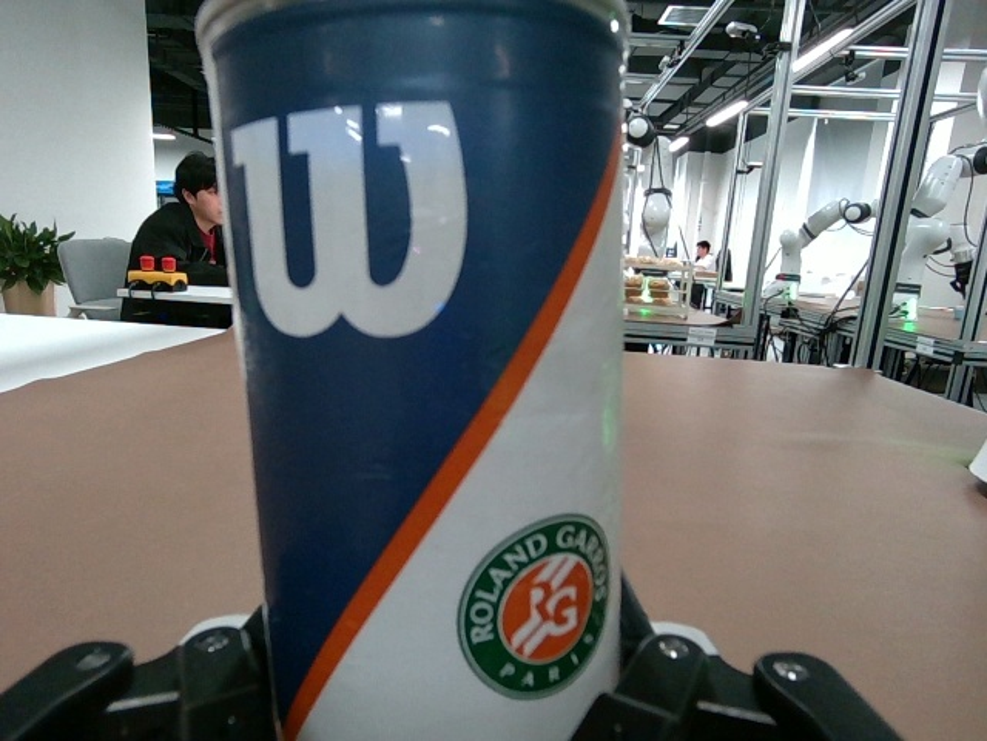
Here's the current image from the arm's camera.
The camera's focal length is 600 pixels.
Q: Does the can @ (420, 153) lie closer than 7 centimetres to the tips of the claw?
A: No.
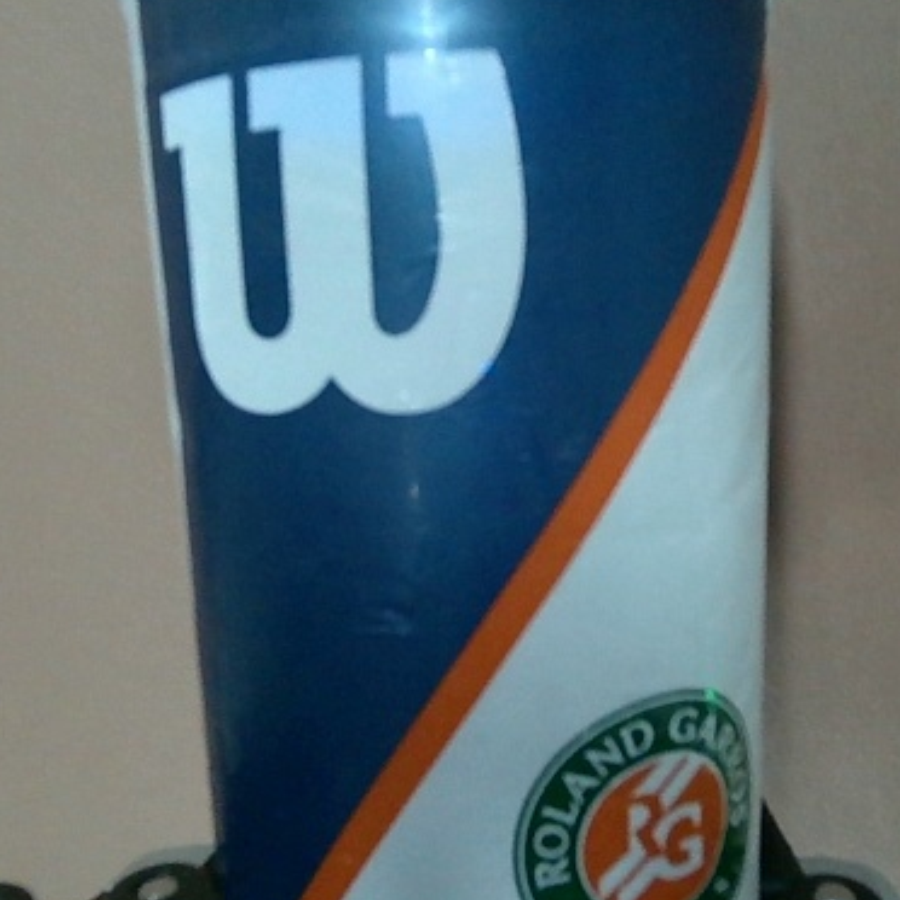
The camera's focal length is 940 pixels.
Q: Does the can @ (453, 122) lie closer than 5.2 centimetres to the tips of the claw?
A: No.
